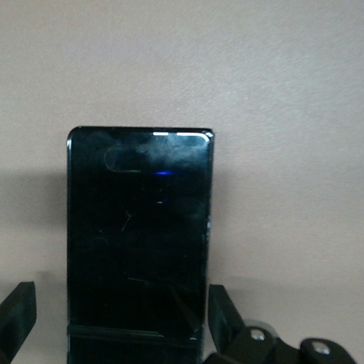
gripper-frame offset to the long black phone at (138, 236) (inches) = right 0.3, up 1.5 and back 0.9
